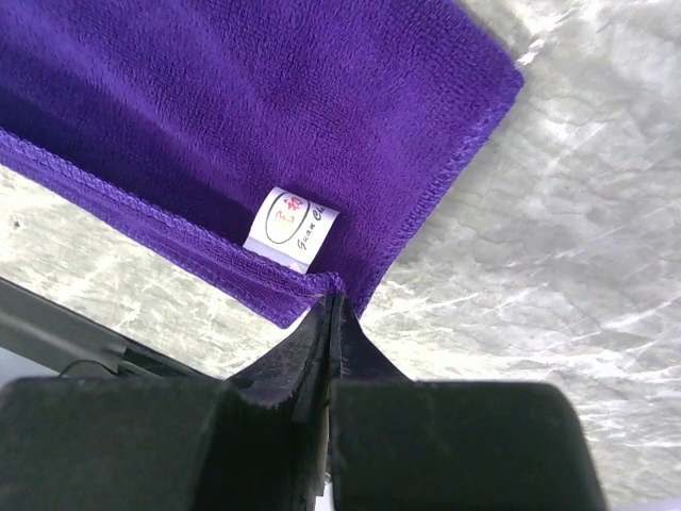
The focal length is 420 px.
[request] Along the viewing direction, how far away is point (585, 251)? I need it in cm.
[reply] 15.3
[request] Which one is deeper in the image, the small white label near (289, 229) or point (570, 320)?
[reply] point (570, 320)
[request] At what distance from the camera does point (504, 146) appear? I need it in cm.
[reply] 13.4
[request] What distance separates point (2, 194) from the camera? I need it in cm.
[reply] 21.4
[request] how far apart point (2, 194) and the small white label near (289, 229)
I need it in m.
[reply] 0.172
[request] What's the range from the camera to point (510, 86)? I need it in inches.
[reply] 4.7
